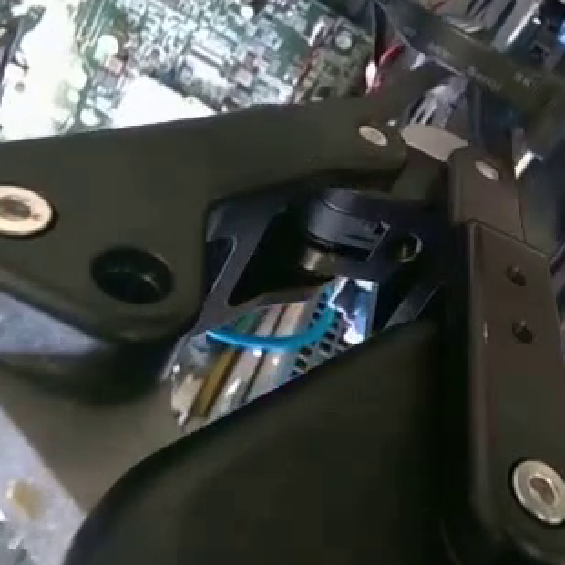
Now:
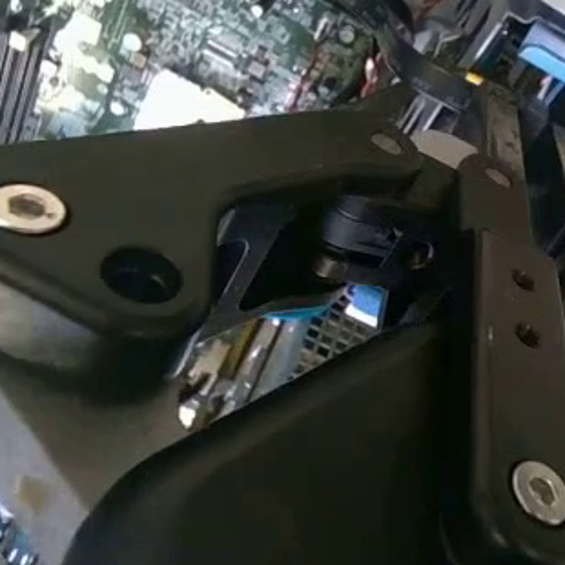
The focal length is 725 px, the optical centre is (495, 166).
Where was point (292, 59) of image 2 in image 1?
[283, 67]
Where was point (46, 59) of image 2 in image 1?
[12, 62]
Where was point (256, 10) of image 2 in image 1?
[246, 11]
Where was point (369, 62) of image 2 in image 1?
[370, 67]
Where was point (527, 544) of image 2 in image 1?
on the gripper
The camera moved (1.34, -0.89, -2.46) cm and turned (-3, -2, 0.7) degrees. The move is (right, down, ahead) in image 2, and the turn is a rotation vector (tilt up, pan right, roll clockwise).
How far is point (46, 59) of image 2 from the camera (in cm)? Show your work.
Match in image 1: (12, 62)
Lens distortion: too large to triangulate
Depth ≈ 35.2 cm
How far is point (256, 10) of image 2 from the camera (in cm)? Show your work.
Match in image 1: (246, 11)
Lens distortion: small
Corrected for the turn = (246, 11) rotated by (3, 2, -0.7) degrees = (269, -24)
Parallax in y = -24 − 10 = -34 px
Pixels from centre = -24 − 166 = -190 px
Depth = (focal length × move down − pixels from centre × move ahead) / parallax = (725 × (-0.89) − (-190) × (-2.46)) / (-34) = (-645.25 − 467.4) / (-34) = -1112.65 / (-34) = 32.7 cm
